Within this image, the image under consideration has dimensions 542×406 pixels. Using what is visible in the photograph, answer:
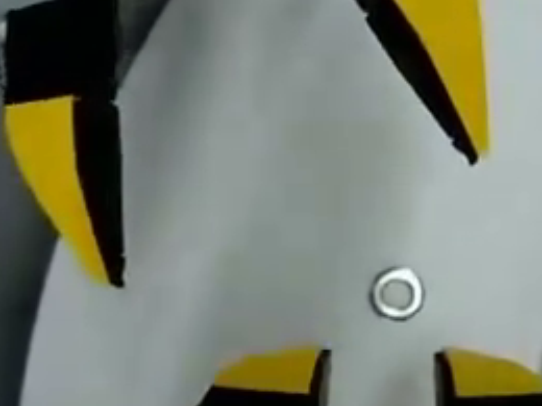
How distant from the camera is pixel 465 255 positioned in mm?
153

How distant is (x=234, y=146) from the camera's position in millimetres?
178

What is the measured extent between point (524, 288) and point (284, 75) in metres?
0.130

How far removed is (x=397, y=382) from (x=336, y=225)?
0.207 ft

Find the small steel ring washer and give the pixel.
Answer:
(395, 294)

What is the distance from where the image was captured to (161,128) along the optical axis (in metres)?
0.186

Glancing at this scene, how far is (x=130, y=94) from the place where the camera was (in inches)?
7.61

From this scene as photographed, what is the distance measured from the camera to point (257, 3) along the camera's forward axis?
0.630ft

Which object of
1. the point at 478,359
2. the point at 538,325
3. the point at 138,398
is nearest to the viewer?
the point at 478,359

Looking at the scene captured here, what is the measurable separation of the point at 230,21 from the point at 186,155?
0.215ft

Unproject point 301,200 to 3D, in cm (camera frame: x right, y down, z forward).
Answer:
(1.1, -0.1, 16.9)

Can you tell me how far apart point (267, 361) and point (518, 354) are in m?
0.102

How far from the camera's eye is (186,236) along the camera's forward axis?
0.174 meters

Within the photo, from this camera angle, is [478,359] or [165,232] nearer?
[478,359]

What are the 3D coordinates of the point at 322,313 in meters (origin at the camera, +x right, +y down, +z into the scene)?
(0.018, 0.041, 0.159)

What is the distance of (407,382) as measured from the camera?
148 millimetres

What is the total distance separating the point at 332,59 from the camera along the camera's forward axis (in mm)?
179

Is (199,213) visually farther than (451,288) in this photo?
Yes
